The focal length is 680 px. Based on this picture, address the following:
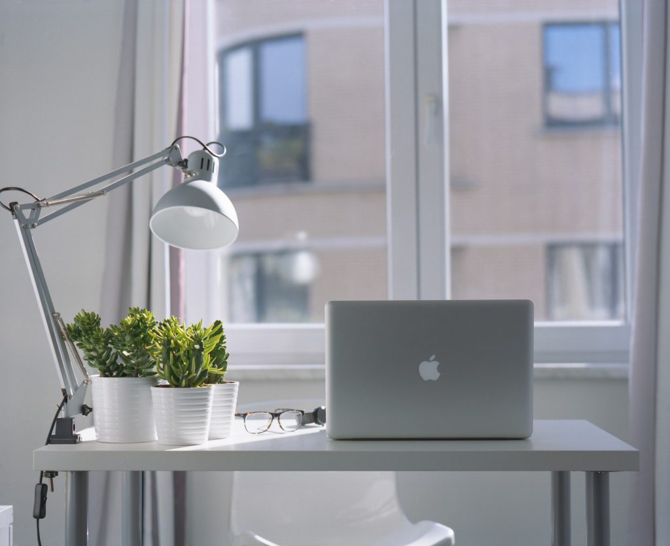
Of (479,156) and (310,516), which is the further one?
(479,156)

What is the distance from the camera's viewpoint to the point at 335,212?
90.1 inches

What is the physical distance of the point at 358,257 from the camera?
89.7 inches

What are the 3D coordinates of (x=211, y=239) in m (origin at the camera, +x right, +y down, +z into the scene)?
(-0.24, -0.07, 1.34)

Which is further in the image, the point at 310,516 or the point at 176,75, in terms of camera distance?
the point at 176,75

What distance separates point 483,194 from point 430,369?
49.3 inches

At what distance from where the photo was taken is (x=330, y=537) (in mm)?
1579

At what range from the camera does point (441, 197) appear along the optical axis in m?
2.23

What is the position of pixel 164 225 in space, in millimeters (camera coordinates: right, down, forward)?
(-331, -92, 1316)

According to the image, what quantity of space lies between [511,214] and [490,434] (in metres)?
1.26

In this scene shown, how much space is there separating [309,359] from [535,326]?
0.75m

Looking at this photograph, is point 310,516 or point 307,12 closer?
point 310,516

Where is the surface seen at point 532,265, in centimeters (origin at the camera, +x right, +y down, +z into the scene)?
(66, -2, 226)

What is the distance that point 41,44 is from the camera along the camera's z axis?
7.41ft

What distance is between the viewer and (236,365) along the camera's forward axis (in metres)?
2.24

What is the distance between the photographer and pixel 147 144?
83.1 inches

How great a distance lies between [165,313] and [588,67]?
160cm

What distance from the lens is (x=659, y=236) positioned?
79.5 inches

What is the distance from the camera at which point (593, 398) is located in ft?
6.96

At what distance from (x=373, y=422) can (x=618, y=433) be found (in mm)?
1295

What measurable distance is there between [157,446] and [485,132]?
159 centimetres
